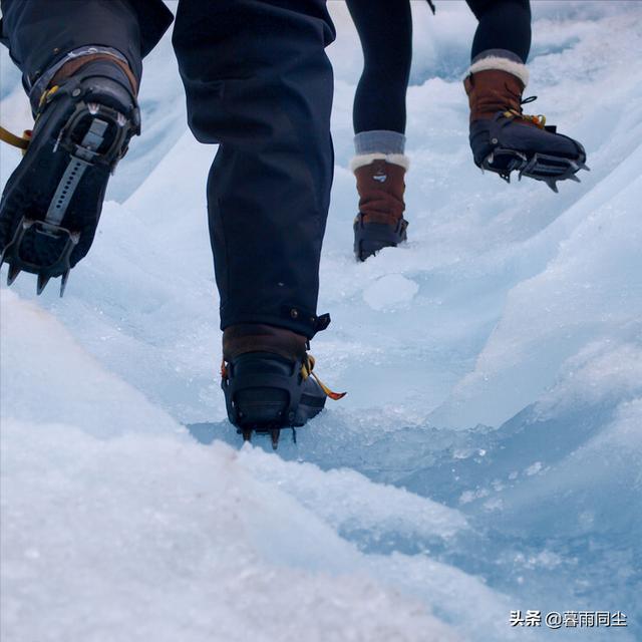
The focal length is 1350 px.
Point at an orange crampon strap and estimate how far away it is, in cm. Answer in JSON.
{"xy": [314, 375], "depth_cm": 188.8}
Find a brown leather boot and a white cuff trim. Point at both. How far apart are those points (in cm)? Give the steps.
Brown leather boot: pixel (515, 127), depth ≈ 258.1 cm
White cuff trim: pixel (380, 156), depth ≈ 289.3 cm
Difference across the image ≈ 24.4 cm
Depth difference = 289.3 - 258.1 = 31.2 cm
Straight-line distance = √(difference across the image² + depth difference²) = √(24.4² + 31.2²) = 39.6 cm
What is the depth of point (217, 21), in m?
1.823
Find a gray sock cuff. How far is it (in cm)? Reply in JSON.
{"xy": [379, 142], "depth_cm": 290.3}
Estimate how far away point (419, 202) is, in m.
3.786
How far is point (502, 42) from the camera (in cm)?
266.9
